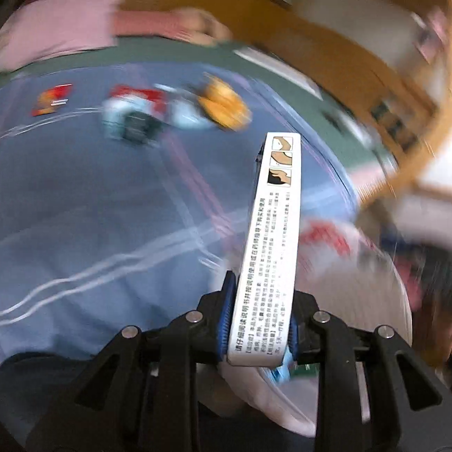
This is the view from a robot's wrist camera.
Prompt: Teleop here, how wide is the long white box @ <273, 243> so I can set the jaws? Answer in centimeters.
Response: 2.5

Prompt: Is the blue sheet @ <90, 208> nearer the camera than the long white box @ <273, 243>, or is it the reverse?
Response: long white box

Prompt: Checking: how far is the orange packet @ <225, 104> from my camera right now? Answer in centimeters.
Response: 36.0

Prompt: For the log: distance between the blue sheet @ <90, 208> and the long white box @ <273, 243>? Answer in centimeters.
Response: 21.9

